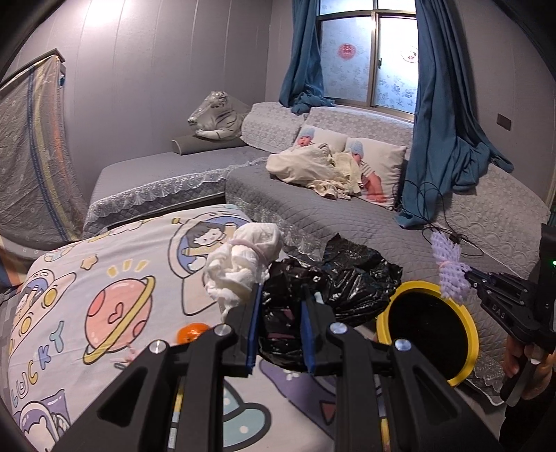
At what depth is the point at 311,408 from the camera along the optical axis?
0.634ft

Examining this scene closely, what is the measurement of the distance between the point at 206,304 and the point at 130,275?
18.7 centimetres

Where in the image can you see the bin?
(466, 334)

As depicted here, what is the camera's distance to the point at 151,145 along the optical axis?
66.71 inches

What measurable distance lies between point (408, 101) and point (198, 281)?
1934 millimetres

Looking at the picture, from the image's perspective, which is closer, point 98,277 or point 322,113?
point 98,277

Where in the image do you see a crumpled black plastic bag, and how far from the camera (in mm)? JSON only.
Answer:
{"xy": [334, 285], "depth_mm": 123}

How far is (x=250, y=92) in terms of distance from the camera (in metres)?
2.085

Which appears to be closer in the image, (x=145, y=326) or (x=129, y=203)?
(x=145, y=326)

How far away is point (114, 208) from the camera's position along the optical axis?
0.948 meters

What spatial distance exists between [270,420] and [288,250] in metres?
0.875

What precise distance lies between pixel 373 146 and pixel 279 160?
1.814ft

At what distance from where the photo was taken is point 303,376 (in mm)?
232

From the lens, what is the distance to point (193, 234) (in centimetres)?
47.4

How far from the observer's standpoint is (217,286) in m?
0.123

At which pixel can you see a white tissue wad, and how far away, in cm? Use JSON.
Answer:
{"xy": [243, 261], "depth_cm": 13.1}

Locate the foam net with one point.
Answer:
(448, 268)

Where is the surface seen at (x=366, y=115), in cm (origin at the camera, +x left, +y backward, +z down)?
(-61.6, -123.0, -84.3)

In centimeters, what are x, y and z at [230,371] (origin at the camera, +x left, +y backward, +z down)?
(1.7, -6.3, 4.8)

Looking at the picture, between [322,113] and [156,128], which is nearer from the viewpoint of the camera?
[322,113]

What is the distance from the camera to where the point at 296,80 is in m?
1.550
